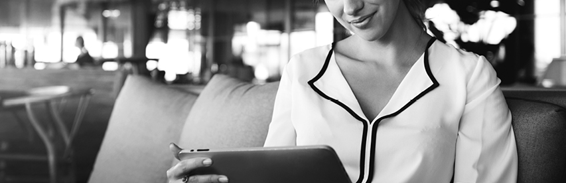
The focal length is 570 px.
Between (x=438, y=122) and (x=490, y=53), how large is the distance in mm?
6197

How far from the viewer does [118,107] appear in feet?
6.21

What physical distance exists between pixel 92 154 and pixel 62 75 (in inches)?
23.4

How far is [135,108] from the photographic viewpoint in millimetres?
1802

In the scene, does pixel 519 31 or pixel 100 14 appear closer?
pixel 519 31

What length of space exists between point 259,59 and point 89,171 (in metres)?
5.76

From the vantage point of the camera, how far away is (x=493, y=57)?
6912 mm

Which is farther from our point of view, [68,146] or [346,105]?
[68,146]

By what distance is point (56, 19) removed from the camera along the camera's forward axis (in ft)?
45.5

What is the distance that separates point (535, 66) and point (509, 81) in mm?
323

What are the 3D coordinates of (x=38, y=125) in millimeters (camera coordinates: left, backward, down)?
(1217, -2780, 170)

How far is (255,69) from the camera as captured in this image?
9340mm

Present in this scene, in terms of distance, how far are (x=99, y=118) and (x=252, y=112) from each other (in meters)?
2.39

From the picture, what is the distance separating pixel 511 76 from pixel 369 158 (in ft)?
21.4

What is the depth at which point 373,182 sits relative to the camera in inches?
41.5

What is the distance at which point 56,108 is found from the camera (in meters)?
3.17

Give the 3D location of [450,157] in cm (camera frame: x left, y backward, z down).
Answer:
(-30, -107, 12)

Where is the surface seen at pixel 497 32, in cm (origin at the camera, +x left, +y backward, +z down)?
(-253, -699, -70)

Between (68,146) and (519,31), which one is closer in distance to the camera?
(68,146)

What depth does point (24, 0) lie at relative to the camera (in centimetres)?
1437

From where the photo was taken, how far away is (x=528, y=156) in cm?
106

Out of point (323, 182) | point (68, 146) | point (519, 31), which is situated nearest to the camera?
point (323, 182)

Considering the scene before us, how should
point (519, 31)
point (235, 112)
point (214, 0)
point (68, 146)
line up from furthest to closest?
point (214, 0), point (519, 31), point (68, 146), point (235, 112)
